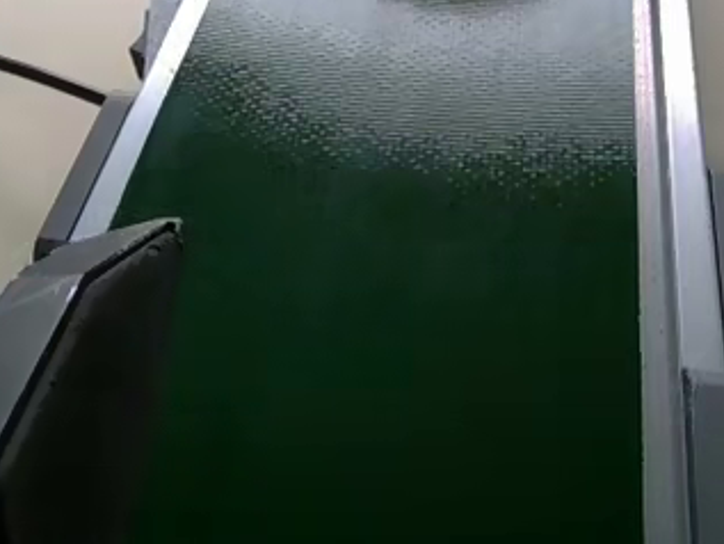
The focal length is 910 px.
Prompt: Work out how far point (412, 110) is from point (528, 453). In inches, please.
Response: 2.7 inches

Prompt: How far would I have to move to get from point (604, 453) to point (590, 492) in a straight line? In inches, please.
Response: 0.2 inches

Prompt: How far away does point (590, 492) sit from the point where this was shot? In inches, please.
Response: 4.7 inches

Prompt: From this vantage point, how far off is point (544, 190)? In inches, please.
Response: 5.8 inches

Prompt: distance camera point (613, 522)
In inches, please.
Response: 4.6 inches

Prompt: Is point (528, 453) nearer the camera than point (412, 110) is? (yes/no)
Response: yes

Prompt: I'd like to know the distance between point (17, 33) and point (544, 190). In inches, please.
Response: 8.3 inches

